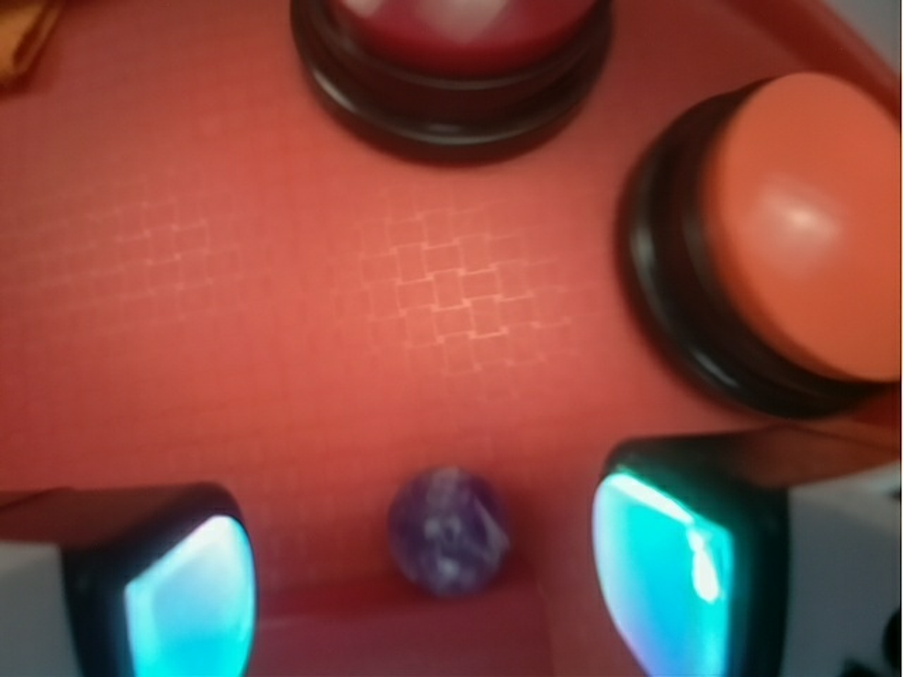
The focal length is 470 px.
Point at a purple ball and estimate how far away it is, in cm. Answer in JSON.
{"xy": [449, 542], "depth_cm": 8.9}
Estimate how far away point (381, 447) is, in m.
0.117
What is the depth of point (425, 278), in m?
0.123
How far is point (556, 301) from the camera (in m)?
0.123
